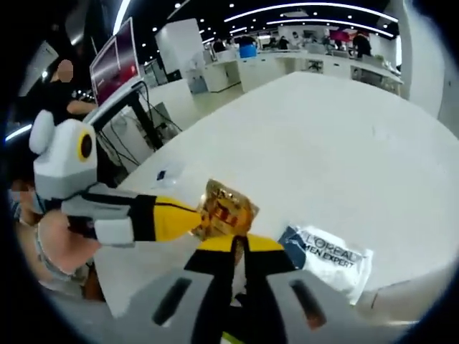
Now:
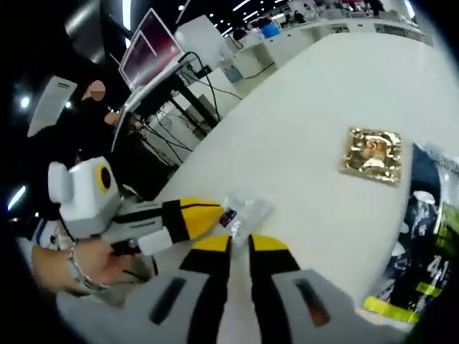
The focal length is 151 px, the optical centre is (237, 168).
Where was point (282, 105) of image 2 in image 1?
[199, 155]
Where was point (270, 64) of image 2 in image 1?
[237, 82]
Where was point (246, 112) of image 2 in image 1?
[173, 151]
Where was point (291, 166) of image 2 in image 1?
hidden
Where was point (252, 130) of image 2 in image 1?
[169, 174]
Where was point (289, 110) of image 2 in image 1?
[201, 162]
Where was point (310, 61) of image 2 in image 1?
[252, 105]
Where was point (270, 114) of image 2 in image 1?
[187, 162]
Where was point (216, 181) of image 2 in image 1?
hidden
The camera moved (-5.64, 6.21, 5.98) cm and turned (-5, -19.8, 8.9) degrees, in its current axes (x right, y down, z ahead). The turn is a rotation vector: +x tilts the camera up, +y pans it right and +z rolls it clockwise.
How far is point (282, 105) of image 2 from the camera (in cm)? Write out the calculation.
Same point in image 1: (199, 155)
Lens distortion: too large to triangulate
Depth ≈ 23.7 cm
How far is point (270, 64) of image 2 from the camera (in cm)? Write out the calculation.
Same point in image 1: (237, 82)
Lens distortion: too large to triangulate
Depth ≈ 294.4 cm
